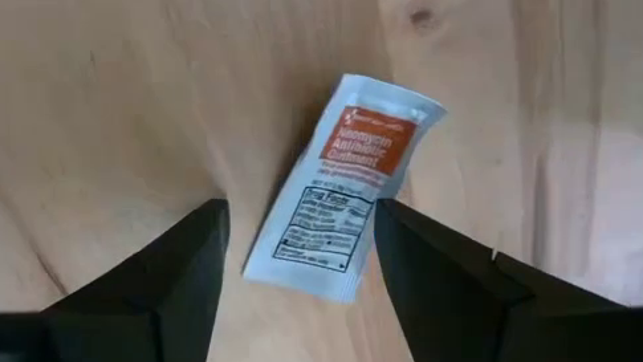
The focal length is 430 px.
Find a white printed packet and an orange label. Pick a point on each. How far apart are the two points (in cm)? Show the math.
White printed packet: at (316, 236), depth ≈ 11.2 cm
Orange label: at (371, 135), depth ≈ 10.3 cm
Difference across the image ≈ 2.8 cm
Depth difference = 11.2 − 10.3 = 0.9 cm
Distance = √(difference across the image² + depth difference²) = √(2.8² + 0.9²) = 2.9 cm
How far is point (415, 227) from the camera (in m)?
0.089
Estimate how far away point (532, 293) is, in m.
0.063
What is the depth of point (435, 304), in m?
0.080
